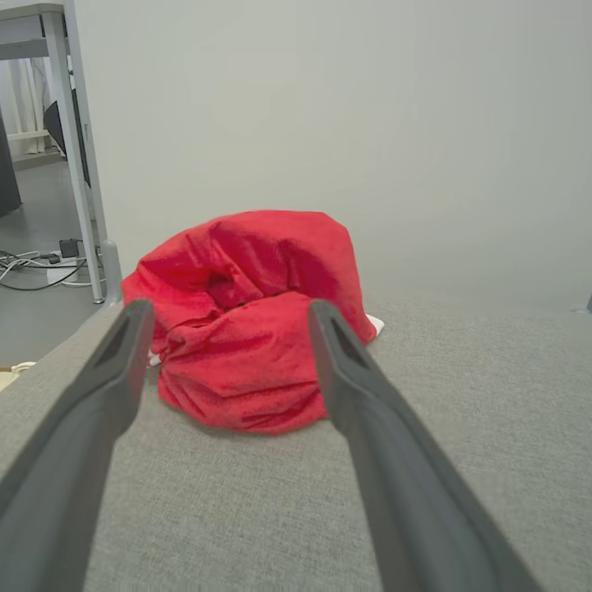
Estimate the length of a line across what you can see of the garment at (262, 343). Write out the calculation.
Real size ≈ 15.1 cm
Edges: (220, 217), (291, 430)
Size in the image = √((291 - 220)² + (430 - 217)²) = 225 px
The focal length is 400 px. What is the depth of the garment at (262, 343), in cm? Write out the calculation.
Distance from the camera = focal length × real size / size in the image = 400 × 15.1 / 225 = 26.8 cm
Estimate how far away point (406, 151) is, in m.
0.654
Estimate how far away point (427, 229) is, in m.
0.690
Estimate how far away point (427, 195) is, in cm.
66.9
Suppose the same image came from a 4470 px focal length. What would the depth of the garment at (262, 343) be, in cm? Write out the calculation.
Distance from the camera = focal length × real size / size in the image = 4470 × 15.1 / 225 = 300.0 cm
